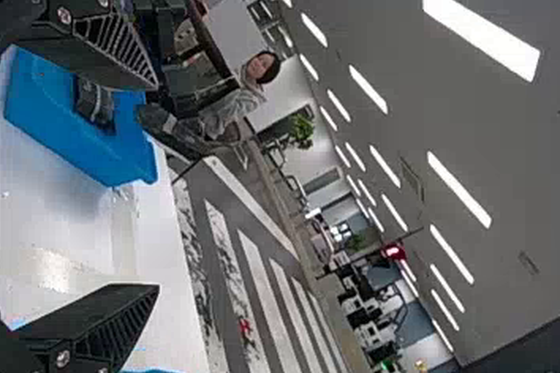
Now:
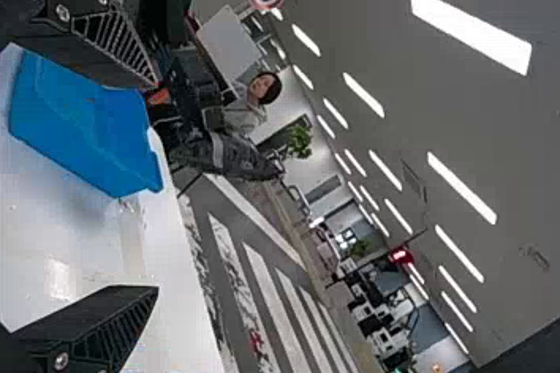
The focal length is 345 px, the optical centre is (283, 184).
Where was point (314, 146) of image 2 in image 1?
[315, 137]
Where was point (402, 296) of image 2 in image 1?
[392, 291]
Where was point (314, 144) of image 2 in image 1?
[315, 135]
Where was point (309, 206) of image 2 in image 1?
[306, 197]
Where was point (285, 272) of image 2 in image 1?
[278, 262]
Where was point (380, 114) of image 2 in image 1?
[384, 110]
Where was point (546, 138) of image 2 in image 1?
[546, 146]
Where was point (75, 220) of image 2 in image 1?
[68, 209]
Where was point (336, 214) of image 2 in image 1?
[333, 206]
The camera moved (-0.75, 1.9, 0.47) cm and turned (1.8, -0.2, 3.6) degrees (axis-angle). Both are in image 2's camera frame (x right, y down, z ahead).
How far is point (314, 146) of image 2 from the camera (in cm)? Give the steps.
In image 1: (315, 137)
Lens distortion: small
Without the rotation = (315, 137) rotated by (-1.8, 0.2, -3.6) degrees = (313, 146)
Shift in x = 313 − 314 = -1 px, too small to triangulate
Depth by eye ≈ 854.3 cm
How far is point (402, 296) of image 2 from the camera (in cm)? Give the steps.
In image 1: (392, 291)
Lens distortion: small
Without the rotation = (392, 291) rotated by (-1.8, 0.2, -3.6) degrees = (401, 296)
Shift in x = 401 − 402 = -1 px, too small to triangulate
Depth by eye ≈ 998.9 cm
